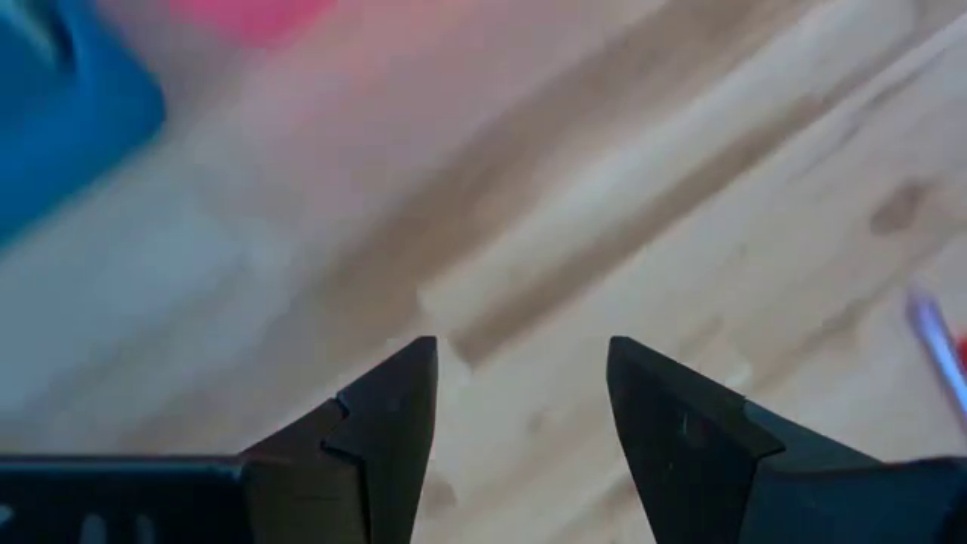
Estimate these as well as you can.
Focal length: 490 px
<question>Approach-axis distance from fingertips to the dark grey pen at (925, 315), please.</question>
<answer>Around 5.4 inches to go.</answer>
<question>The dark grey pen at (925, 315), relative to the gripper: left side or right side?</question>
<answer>Right!</answer>
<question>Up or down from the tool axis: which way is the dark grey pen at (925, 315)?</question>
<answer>It's down.</answer>
